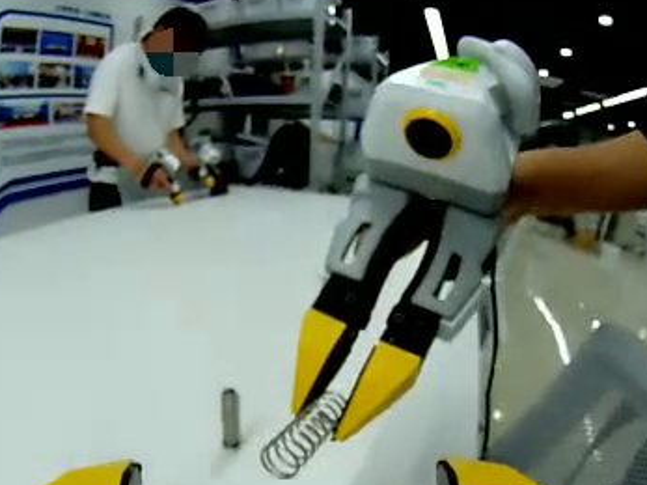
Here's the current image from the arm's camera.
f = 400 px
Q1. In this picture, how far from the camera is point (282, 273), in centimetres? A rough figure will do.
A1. 72 cm.

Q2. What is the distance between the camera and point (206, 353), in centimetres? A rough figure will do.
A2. 43 cm.

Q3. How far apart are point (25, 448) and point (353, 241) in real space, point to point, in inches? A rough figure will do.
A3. 13 in.

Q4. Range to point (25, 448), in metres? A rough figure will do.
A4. 0.23 m.

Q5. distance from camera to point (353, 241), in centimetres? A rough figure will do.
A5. 21 cm.

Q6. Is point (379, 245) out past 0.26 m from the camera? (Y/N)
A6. N.

